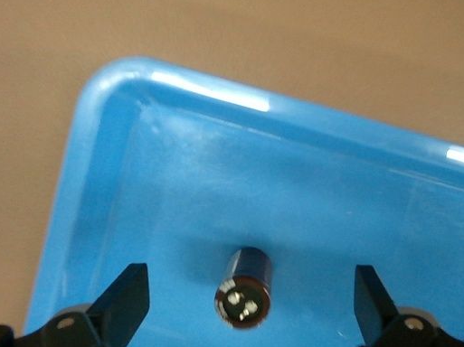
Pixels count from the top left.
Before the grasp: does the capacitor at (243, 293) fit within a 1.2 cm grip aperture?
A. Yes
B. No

B. No

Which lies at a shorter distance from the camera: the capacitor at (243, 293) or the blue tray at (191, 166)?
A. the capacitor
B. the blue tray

A. the capacitor

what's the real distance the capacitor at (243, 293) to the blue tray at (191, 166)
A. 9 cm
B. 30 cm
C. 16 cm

A. 9 cm

